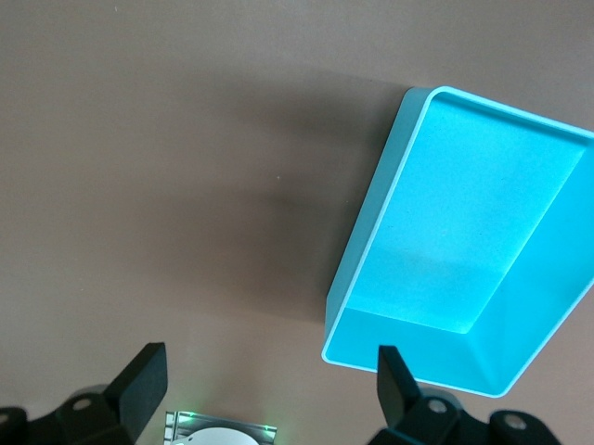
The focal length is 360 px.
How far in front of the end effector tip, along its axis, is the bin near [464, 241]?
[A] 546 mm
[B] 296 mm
B
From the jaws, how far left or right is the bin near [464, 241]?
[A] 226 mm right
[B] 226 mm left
A
